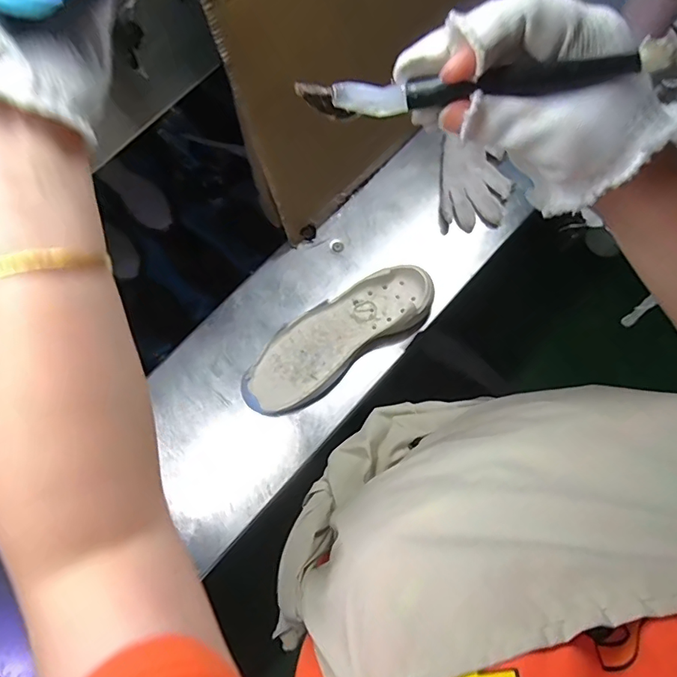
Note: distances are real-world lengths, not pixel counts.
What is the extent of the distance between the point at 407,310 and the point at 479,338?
0.13 meters

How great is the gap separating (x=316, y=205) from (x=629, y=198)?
0.48 metres

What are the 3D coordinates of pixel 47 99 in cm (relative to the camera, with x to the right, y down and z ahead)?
(-13.2, -10.8, 22.0)

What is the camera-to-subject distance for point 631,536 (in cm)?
18.8

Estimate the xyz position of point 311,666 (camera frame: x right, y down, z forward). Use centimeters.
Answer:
(-1.2, 15.3, 22.6)

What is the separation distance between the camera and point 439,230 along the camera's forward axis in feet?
2.37

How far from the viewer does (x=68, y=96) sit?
0.23 m

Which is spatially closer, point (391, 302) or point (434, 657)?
point (434, 657)

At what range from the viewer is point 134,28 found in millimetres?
313

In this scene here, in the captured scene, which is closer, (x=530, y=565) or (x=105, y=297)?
(x=530, y=565)

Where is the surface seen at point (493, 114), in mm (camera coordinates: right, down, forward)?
(72, -105, 227)

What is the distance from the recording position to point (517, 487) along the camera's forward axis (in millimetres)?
232

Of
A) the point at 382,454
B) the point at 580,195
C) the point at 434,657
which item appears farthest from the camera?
the point at 382,454

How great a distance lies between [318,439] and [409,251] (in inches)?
11.77

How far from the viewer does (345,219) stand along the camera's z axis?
2.368ft

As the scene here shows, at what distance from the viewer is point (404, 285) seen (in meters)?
0.66

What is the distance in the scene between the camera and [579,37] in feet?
0.71

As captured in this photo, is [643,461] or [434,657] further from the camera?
[643,461]

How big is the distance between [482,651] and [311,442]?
47.2 cm

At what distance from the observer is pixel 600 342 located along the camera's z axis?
449 millimetres

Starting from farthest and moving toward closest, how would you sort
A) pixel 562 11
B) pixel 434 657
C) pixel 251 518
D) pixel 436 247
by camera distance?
pixel 436 247
pixel 251 518
pixel 562 11
pixel 434 657

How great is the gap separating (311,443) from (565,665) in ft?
1.60

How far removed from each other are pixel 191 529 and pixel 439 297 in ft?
1.49
